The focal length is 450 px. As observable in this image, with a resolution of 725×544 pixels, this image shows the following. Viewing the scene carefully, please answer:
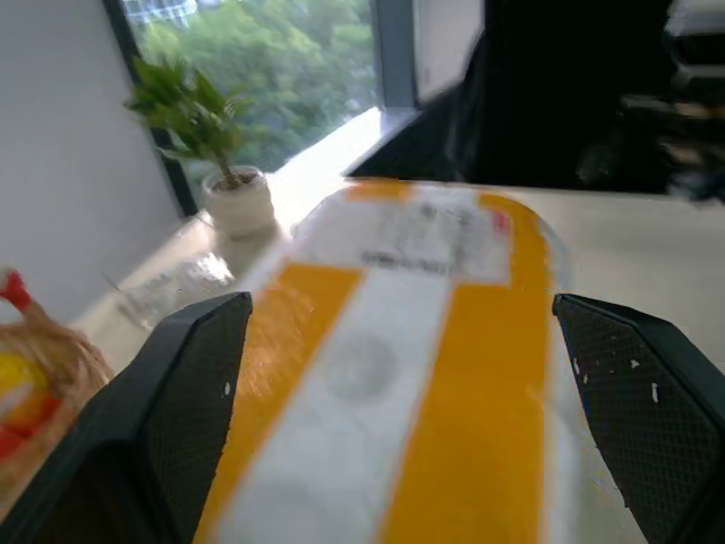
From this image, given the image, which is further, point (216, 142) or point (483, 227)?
point (216, 142)

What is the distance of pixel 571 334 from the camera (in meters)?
0.097

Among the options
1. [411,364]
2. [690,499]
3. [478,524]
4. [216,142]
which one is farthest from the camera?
[216,142]

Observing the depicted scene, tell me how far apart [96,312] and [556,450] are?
55.2 cm

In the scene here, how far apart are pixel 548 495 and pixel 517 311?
8.4 centimetres

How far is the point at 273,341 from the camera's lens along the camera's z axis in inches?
7.75

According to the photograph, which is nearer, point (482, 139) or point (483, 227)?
point (483, 227)

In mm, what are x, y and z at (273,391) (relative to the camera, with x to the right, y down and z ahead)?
(-35, 46, 175)

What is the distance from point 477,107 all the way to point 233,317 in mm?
800

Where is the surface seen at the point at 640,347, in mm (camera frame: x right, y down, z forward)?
(46, 12, 73)

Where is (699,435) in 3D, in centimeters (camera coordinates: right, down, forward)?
(4.6, 2.2, 6.0)

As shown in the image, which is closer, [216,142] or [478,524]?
[478,524]

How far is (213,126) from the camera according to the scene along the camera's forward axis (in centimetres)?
59.0

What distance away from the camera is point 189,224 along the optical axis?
26.97 inches

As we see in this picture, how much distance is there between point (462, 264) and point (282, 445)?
12.6cm

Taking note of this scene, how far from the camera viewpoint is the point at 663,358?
0.225 feet

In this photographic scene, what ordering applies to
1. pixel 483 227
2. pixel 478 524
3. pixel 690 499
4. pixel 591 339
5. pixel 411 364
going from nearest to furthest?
1. pixel 690 499
2. pixel 591 339
3. pixel 478 524
4. pixel 411 364
5. pixel 483 227

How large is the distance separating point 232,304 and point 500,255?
0.176m

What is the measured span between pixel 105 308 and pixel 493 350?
0.515 m

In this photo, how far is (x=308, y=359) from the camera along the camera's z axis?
187 mm

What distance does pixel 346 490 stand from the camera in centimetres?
14.1

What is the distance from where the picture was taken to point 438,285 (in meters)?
0.217

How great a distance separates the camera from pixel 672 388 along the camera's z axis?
0.065 metres
